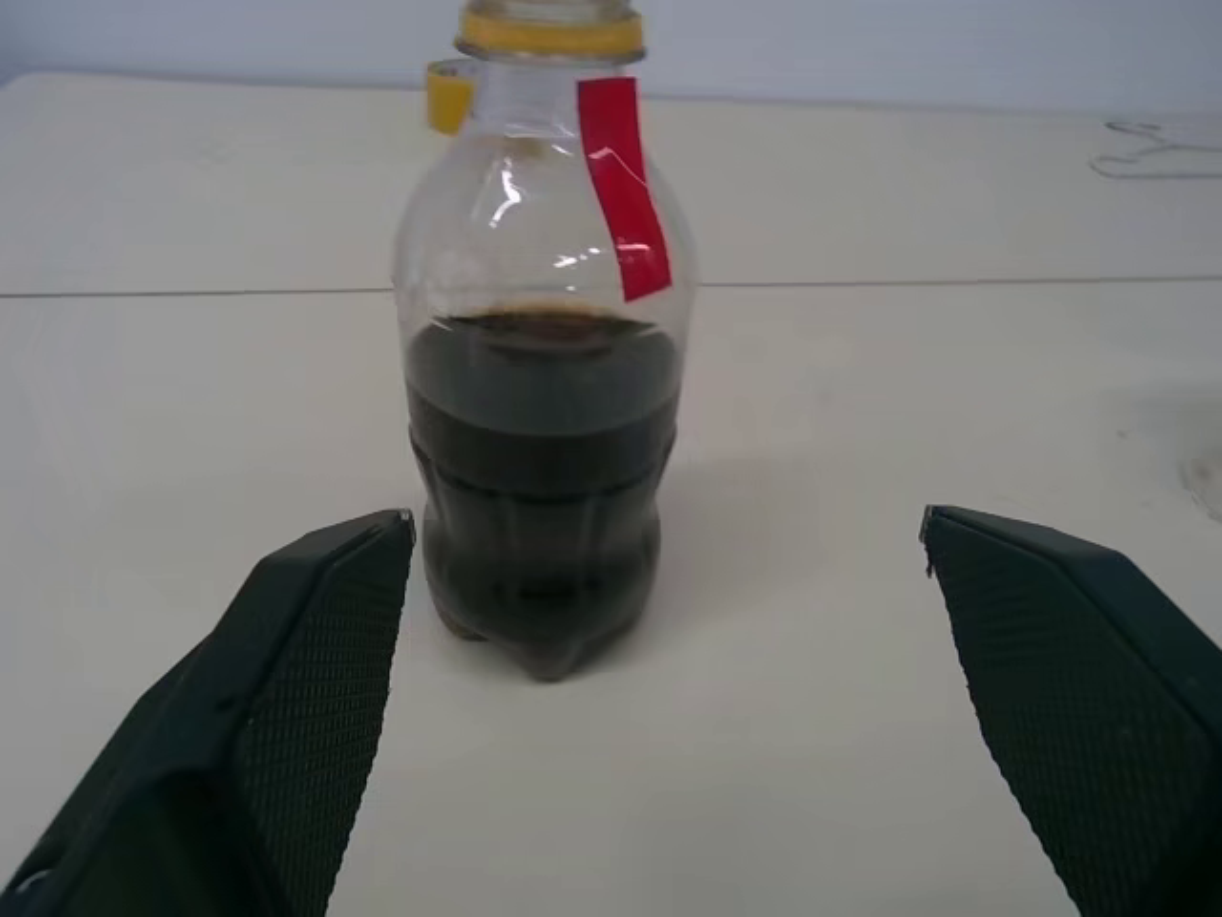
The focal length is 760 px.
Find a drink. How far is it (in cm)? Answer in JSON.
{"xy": [510, 438], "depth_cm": 15.2}
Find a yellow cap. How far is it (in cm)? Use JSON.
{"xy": [537, 37], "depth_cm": 12.9}
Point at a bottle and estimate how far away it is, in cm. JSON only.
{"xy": [548, 495], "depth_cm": 16.1}
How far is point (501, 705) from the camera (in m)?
0.190
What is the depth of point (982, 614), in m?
0.089
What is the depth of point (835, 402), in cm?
31.1
